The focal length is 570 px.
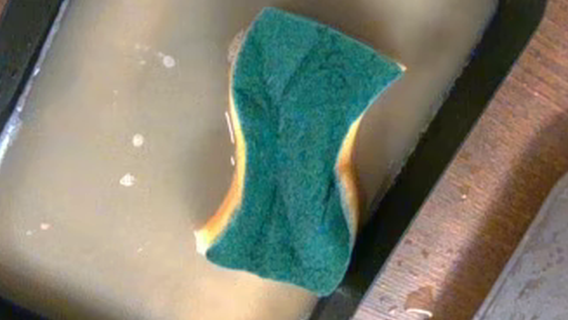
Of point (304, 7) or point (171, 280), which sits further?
point (171, 280)

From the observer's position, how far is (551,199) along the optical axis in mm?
275

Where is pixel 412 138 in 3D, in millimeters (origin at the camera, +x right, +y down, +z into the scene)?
(63, -11, 273)

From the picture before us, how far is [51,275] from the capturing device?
0.292 m

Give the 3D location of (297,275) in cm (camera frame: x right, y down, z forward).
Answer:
(0.7, 5.3, 26.0)

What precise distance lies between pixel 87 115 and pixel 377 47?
0.463ft

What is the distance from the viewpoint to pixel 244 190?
251 mm

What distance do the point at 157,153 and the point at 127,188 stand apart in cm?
2.3

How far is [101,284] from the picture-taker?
0.961 feet

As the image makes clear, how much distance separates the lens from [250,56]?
0.781 ft

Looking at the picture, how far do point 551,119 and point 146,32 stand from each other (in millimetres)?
199

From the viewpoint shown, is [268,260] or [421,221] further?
[421,221]

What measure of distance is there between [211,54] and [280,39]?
1.76 inches

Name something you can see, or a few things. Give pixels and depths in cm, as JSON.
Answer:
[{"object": "green-and-yellow sponge", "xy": [292, 141], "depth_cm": 24.6}]

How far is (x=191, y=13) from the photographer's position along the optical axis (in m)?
0.264

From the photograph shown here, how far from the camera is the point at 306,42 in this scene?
0.237 m

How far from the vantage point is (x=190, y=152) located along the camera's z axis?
0.911 feet
